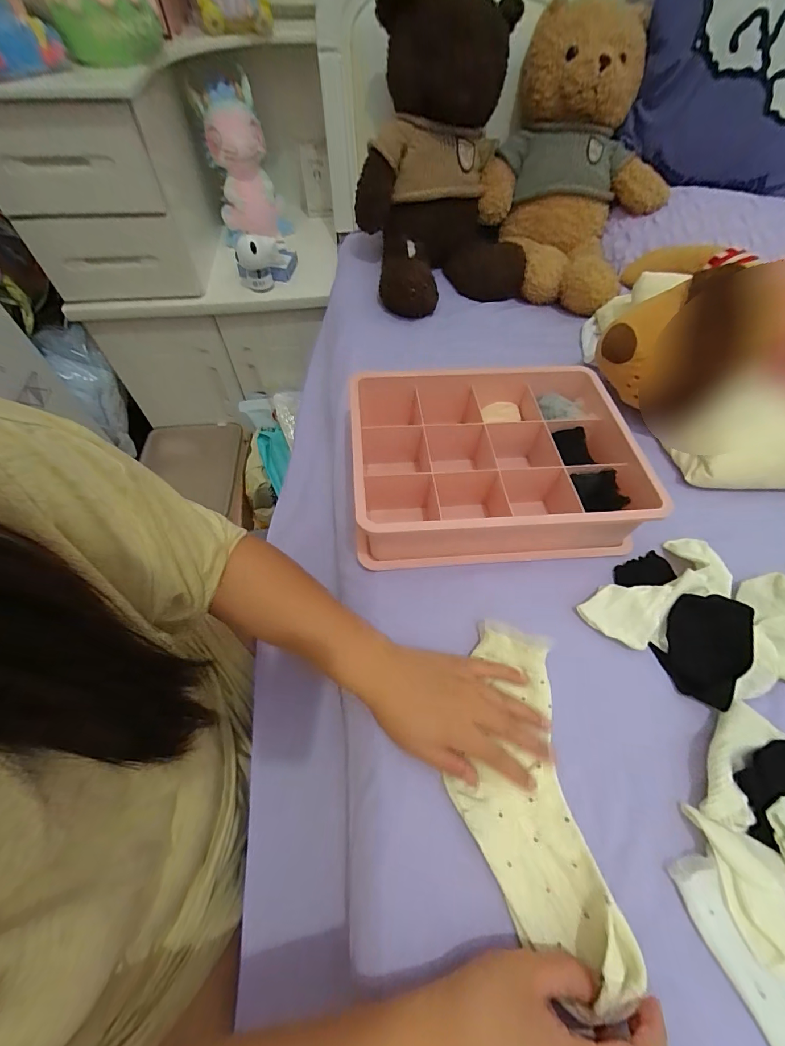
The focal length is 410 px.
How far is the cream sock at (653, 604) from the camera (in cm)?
39.2
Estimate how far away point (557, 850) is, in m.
0.29
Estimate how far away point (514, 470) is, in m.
0.41
